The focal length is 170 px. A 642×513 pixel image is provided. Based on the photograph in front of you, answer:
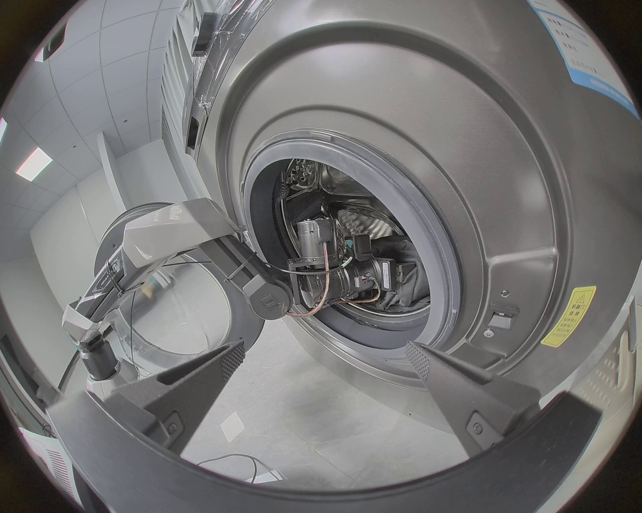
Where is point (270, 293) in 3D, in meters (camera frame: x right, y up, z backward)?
(-0.069, -0.051, -0.228)

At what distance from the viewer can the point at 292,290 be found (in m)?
0.25

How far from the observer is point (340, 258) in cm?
24.3

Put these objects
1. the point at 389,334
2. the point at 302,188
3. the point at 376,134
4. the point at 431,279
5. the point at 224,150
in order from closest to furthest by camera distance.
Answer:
the point at 376,134 → the point at 431,279 → the point at 224,150 → the point at 389,334 → the point at 302,188

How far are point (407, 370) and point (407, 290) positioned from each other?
0.12m

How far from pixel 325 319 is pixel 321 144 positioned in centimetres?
31.5

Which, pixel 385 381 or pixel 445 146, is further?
pixel 385 381

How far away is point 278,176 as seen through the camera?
0.25 meters

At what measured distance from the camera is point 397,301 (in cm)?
27.5

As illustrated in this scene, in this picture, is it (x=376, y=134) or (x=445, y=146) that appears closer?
(x=445, y=146)

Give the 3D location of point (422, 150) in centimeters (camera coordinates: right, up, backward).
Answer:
(5.2, 5.5, -7.4)

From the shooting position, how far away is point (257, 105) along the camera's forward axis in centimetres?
12.1

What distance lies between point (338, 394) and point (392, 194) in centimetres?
61.7

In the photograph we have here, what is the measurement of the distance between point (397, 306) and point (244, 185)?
302 mm

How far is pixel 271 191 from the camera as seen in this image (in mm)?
259

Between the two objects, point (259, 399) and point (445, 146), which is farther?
point (259, 399)

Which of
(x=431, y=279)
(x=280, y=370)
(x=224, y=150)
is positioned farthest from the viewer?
(x=280, y=370)

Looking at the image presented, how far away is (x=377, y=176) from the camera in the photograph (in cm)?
9.9

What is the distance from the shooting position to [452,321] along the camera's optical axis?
0.11 m

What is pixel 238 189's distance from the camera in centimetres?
25.0

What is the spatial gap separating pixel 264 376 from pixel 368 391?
1.448ft

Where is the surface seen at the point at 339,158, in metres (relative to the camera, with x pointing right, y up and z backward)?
(0.012, 0.066, -0.108)

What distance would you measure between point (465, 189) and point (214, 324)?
491 millimetres
